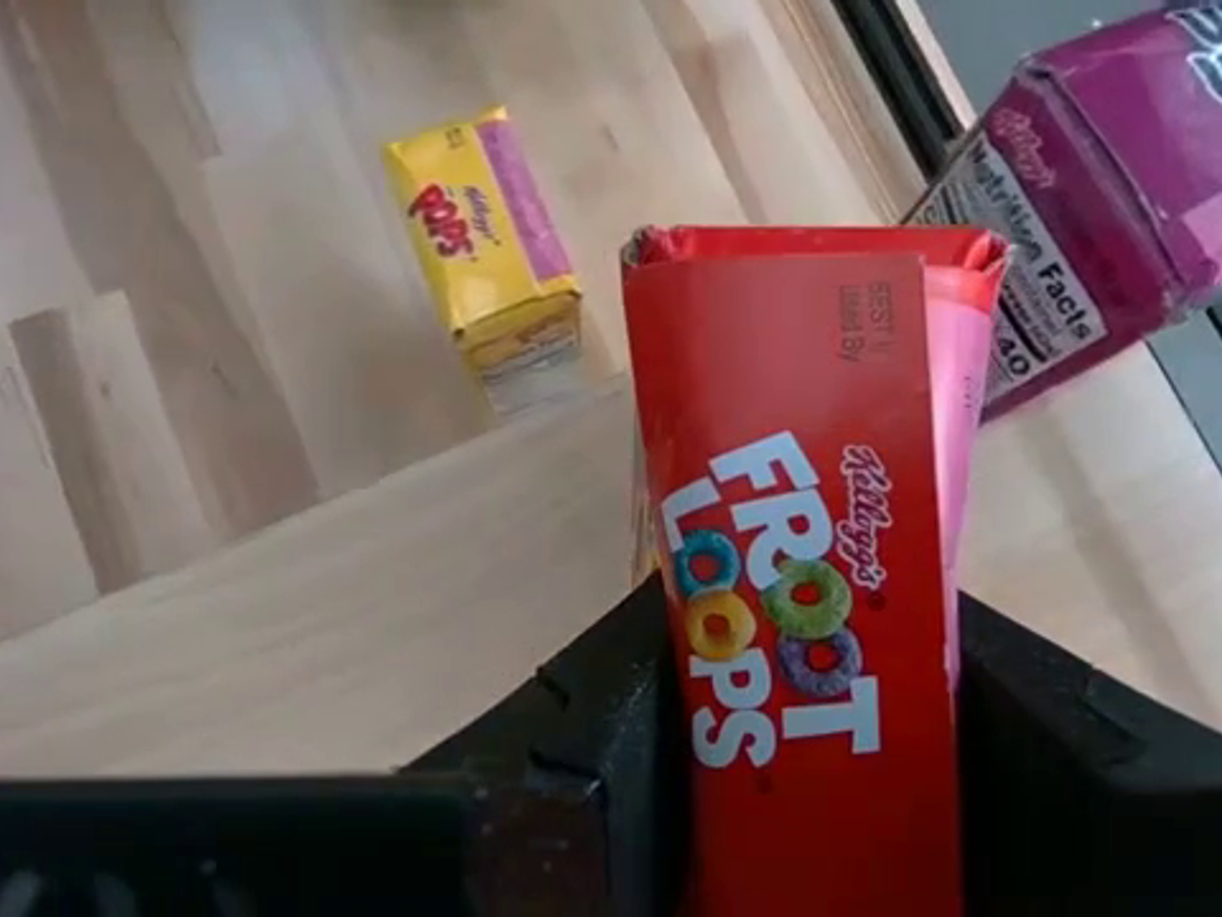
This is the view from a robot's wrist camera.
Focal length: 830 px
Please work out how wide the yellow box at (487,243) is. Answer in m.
0.041 m
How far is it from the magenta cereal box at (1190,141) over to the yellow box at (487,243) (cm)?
19.1 cm
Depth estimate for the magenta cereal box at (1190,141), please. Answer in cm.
11.1 cm
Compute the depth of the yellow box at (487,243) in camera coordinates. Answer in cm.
24.7 cm
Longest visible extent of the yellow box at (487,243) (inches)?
3.1 in
